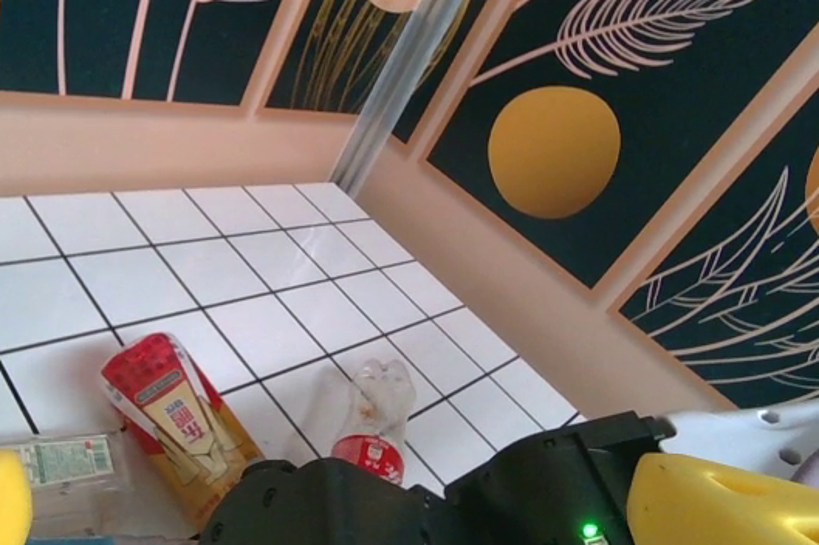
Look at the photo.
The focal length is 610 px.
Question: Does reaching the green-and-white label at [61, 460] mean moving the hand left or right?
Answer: Left.

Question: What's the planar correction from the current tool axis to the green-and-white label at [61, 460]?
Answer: Left by 15.7 cm and down by 19.7 cm.

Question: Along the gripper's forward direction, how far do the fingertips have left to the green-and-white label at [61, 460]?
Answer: 20.2 cm.

